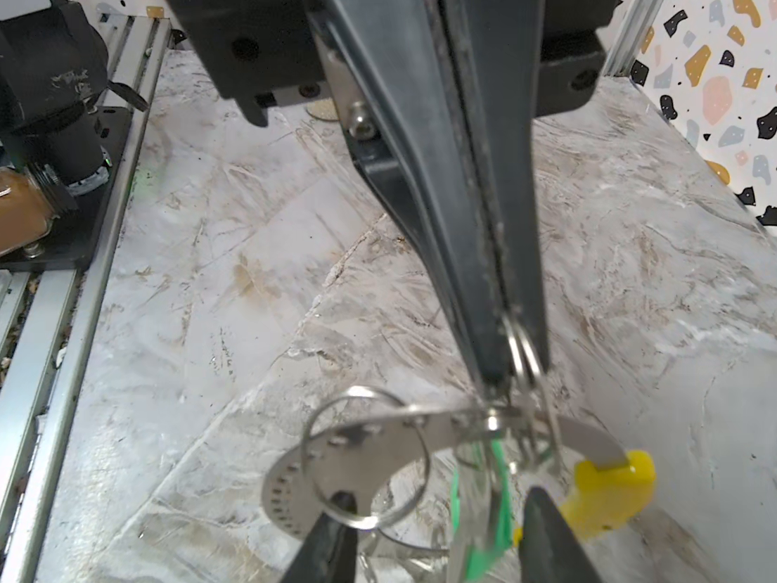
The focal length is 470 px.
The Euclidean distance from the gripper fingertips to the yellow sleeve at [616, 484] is 3.9 centimeters.
